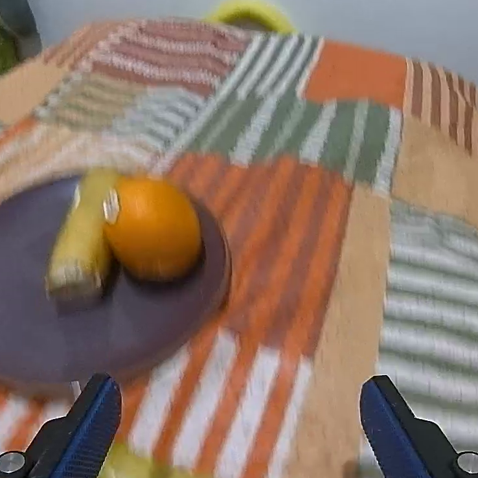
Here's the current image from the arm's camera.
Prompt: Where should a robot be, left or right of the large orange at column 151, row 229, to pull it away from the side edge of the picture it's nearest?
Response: right

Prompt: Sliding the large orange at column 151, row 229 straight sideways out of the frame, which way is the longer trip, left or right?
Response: right

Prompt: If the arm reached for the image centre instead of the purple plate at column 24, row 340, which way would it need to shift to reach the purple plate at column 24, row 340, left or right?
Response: left

